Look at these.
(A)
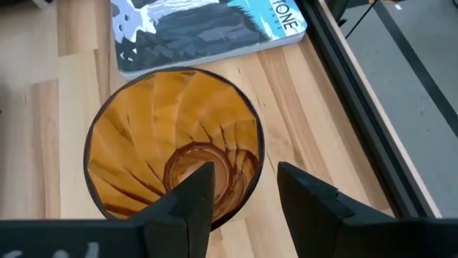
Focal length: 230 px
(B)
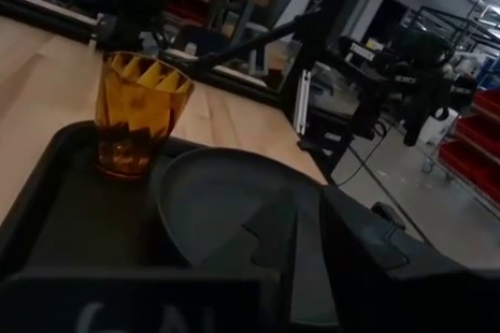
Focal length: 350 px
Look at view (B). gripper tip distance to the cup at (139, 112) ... 27 centimeters
